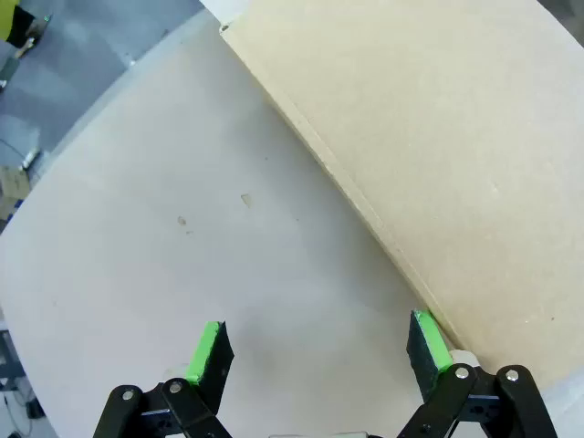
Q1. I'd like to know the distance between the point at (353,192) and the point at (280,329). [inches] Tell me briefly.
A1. About 5.5in apart.

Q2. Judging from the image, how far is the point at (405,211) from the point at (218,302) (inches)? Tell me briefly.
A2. Approximately 6.7in.

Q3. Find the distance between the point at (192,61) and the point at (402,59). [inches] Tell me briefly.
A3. My estimate is 9.4in.

